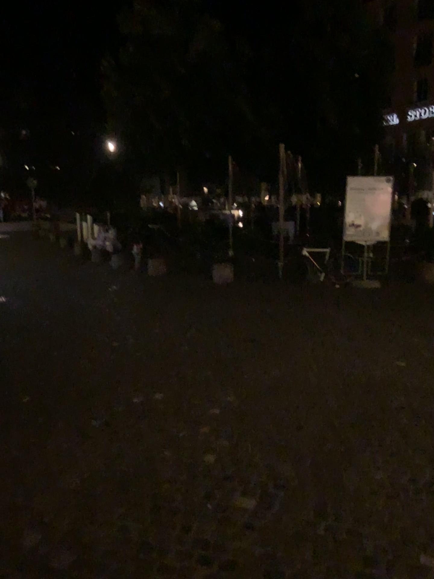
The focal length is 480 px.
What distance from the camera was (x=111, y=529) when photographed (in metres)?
2.54

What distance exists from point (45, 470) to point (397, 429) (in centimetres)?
251

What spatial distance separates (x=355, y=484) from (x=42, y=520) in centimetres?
181

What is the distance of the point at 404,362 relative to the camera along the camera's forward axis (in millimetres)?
4844

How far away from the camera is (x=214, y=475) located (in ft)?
10.0

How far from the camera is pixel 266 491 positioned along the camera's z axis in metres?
2.87

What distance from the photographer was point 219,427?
3.74 metres

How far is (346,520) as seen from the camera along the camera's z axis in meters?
2.58

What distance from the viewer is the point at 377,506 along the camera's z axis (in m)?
2.70

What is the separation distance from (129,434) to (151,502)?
3.11ft

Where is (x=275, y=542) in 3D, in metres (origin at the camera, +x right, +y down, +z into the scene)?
(0.30, 1.29, 2.41)

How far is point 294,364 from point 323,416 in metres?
1.14

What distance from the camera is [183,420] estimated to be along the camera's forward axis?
3879mm

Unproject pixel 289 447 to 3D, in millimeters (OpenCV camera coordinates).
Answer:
(510, 1146, 3373)

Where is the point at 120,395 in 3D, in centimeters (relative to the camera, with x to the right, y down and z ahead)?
(-88, 103, 441)

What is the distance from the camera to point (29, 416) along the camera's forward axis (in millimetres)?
4066
